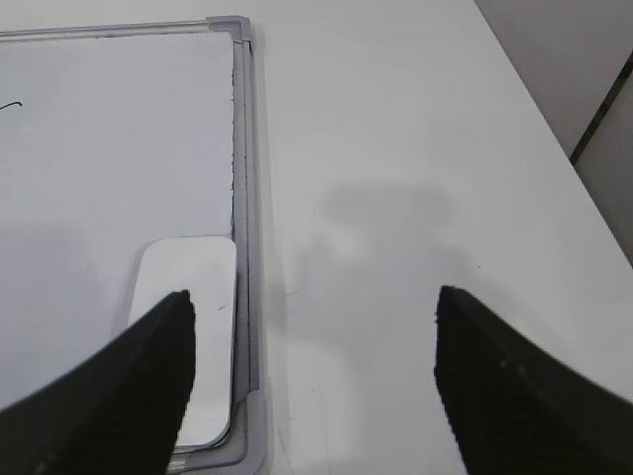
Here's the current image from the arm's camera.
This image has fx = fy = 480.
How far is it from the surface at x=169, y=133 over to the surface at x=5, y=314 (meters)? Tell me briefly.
Somewhere around 0.188 metres.

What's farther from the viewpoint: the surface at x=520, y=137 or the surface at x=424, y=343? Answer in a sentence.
The surface at x=520, y=137 is further.

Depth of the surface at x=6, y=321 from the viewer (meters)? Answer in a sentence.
It's roughly 0.321 metres from the lens.

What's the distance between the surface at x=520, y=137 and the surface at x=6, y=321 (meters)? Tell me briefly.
approx 0.427 metres

